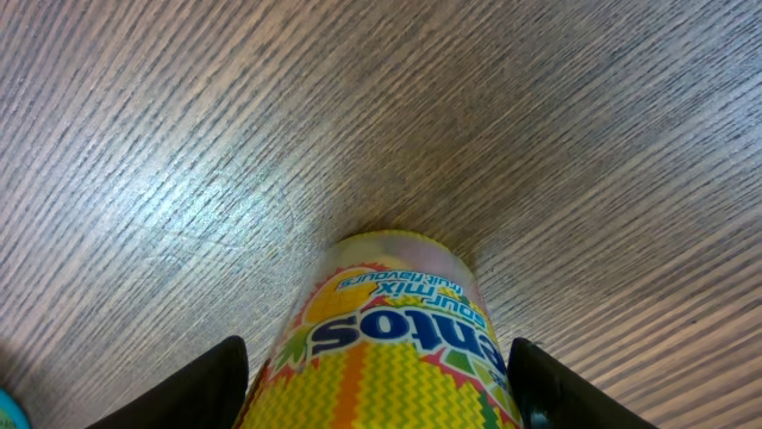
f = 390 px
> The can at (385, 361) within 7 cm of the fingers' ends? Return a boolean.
true
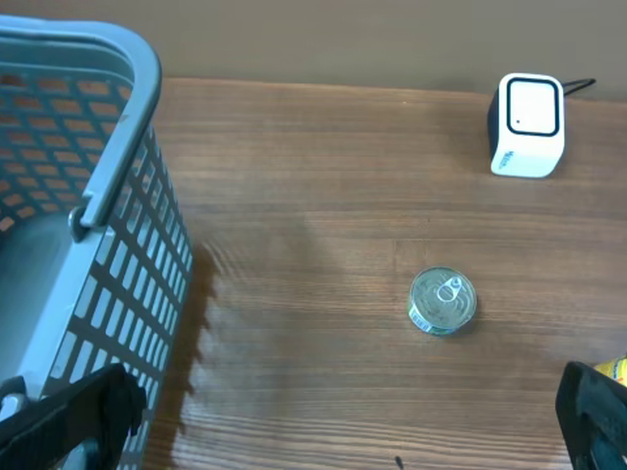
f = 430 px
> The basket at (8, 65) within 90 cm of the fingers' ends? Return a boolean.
true
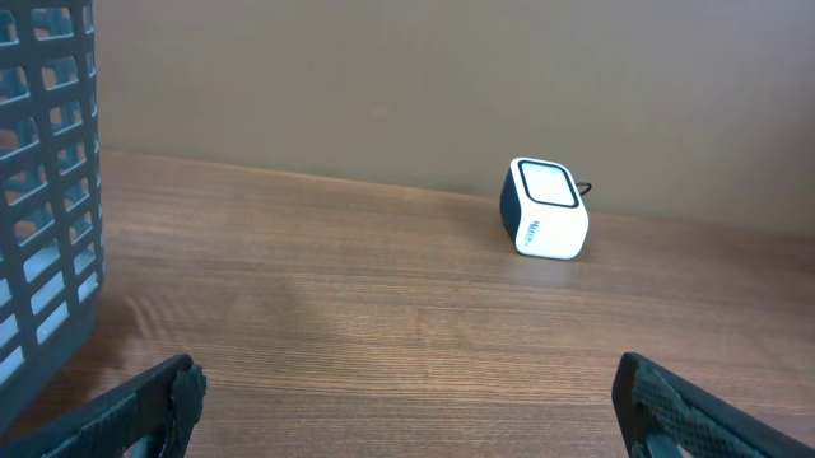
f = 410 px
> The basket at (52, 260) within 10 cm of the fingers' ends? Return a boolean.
false
